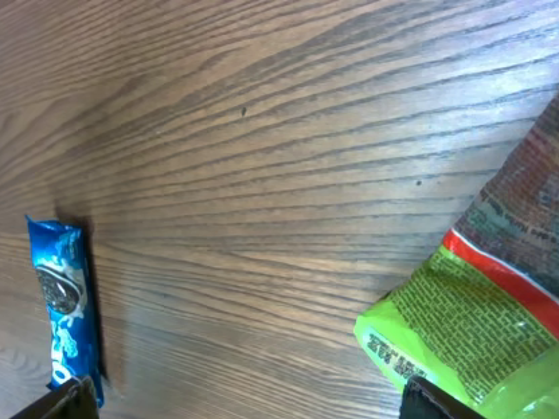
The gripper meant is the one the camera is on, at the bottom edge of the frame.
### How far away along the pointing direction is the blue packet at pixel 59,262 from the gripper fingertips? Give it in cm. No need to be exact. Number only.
25

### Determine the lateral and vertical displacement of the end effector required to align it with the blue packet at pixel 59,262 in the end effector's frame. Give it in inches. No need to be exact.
left 6, down 4

